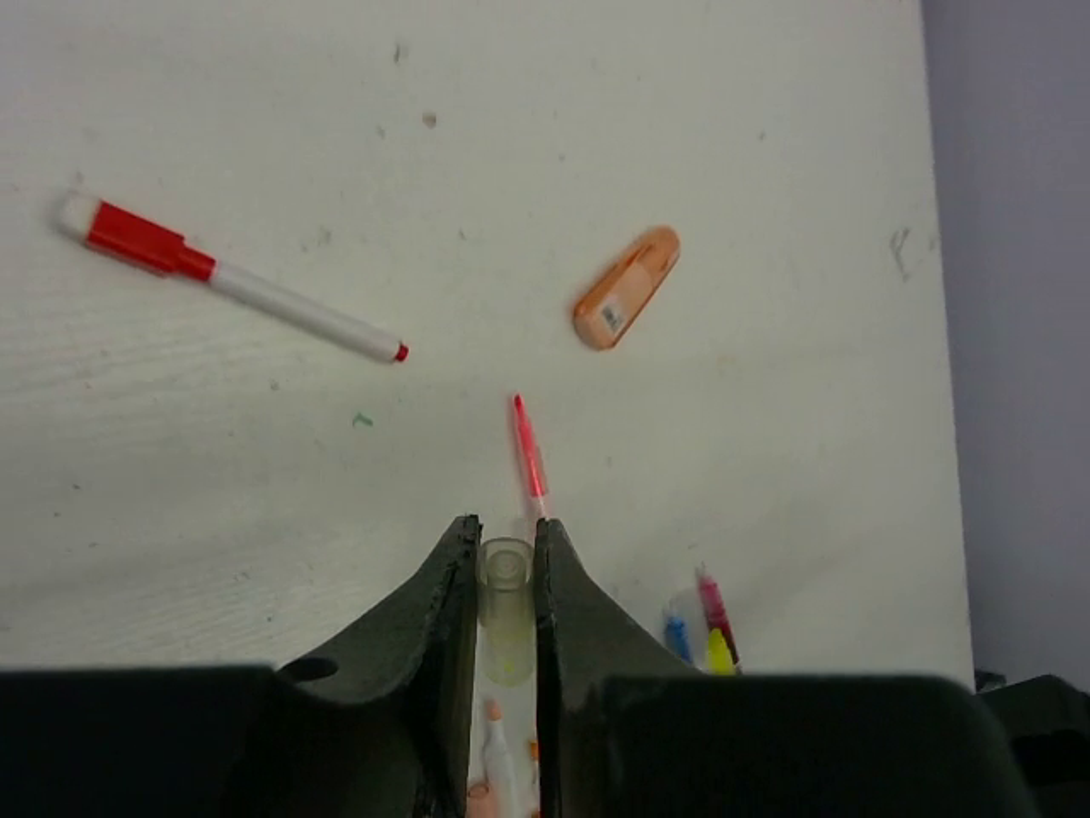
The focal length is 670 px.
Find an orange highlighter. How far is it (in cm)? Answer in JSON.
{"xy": [619, 297], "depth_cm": 32.0}
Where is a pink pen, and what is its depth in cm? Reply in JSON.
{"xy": [532, 455], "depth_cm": 29.3}
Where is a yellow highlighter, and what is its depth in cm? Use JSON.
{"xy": [717, 646], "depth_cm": 37.6}
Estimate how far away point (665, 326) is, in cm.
36.0
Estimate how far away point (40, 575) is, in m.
0.19
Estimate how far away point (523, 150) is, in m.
0.30
